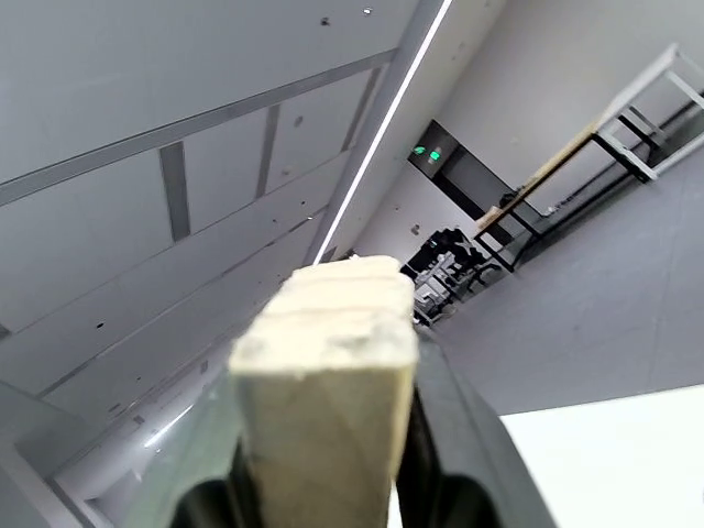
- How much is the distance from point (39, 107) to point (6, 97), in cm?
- around 10.6 cm
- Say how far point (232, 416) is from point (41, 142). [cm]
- around 178.7 cm
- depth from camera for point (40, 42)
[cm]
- around 106.5 cm
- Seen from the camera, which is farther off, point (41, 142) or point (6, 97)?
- point (41, 142)
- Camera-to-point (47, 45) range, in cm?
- around 108.6 cm
